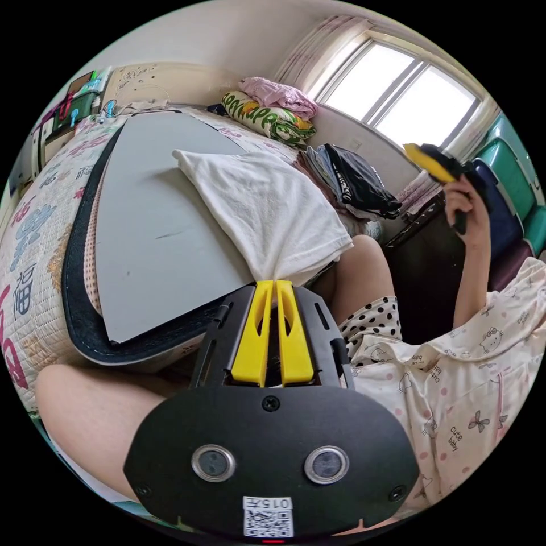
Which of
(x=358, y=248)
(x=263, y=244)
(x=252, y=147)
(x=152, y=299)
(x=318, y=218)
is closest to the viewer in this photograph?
(x=152, y=299)

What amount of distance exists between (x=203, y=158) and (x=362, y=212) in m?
0.82

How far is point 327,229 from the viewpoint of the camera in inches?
17.23

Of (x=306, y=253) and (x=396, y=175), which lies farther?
(x=396, y=175)

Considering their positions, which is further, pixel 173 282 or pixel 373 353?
pixel 373 353

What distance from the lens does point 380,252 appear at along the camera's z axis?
1.993ft

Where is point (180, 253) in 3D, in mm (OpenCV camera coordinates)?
(-170, -45, 258)

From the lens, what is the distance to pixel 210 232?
309 mm

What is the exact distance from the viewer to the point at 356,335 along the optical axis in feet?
1.46

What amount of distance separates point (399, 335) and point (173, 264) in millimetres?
670

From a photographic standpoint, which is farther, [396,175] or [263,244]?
[396,175]

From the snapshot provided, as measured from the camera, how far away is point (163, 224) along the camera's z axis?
0.27 metres

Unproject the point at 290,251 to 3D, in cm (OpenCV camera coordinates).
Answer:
(3.7, -6.4, 37.1)

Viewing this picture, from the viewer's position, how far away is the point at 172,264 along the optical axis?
0.792ft

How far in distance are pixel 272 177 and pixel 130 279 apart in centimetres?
45.1

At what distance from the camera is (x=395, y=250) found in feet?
2.92

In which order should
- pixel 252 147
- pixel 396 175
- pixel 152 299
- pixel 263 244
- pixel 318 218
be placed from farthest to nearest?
pixel 396 175
pixel 252 147
pixel 318 218
pixel 263 244
pixel 152 299

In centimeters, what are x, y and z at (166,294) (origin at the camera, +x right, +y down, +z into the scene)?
(-16.8, 2.5, 21.5)

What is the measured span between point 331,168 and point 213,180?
792 mm

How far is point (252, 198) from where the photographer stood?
0.37 meters

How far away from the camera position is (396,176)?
1.23 m

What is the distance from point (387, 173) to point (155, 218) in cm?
210.9

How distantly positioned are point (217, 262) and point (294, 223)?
0.727 feet
